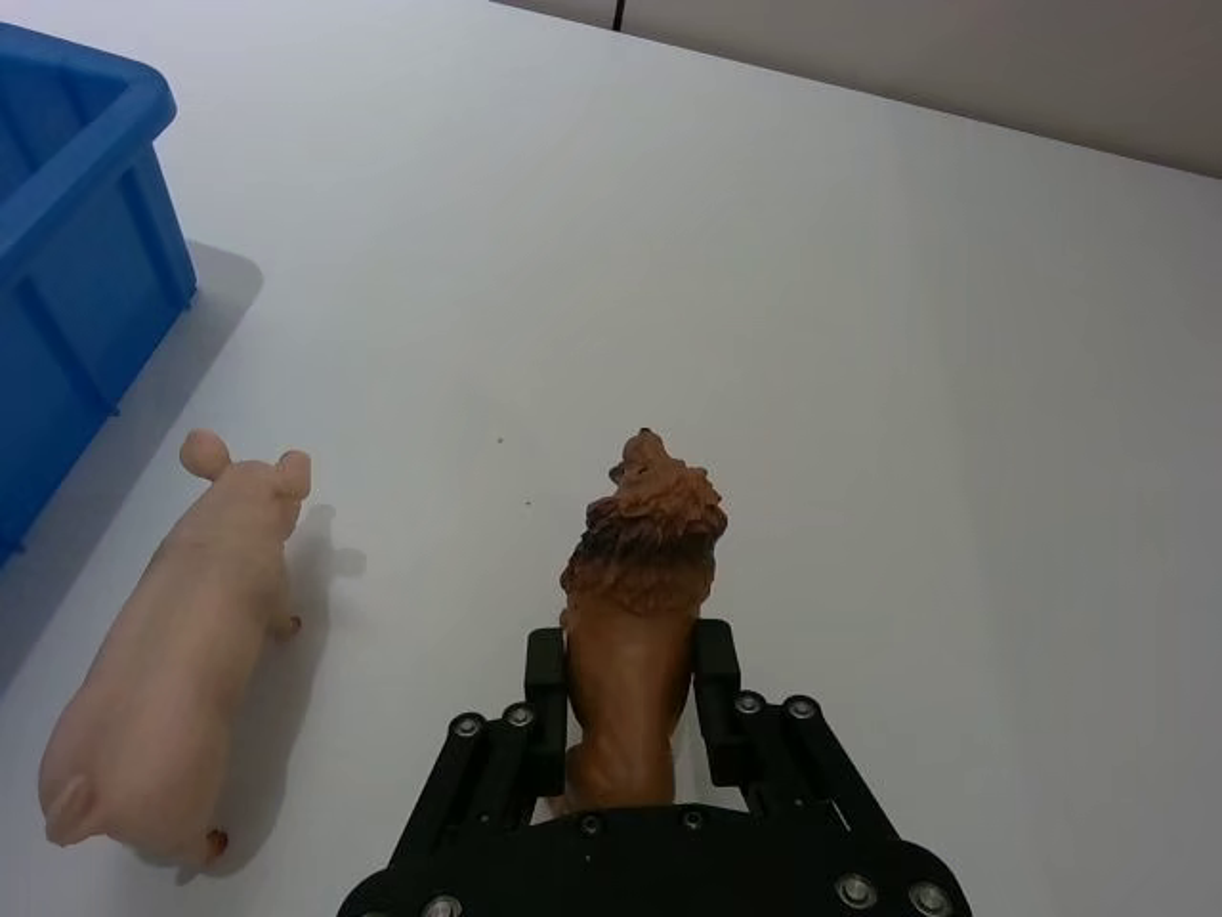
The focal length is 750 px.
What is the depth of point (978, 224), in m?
0.351
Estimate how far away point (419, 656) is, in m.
0.204
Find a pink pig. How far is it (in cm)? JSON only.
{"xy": [174, 669], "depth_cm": 14.7}
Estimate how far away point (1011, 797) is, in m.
0.201
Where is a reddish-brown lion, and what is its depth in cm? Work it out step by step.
Pixel: (640, 612)
Edges: (564, 611), (690, 636)
Apparent size = sqrt((690 - 564)^2 + (636 - 611)^2) = 128 px
True size ≈ 2.8 cm
Depth = focal length * true size / apparent size = 750 * 2.8 / 128 = 16.4 cm
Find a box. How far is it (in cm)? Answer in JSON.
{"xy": [77, 251], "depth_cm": 19.5}
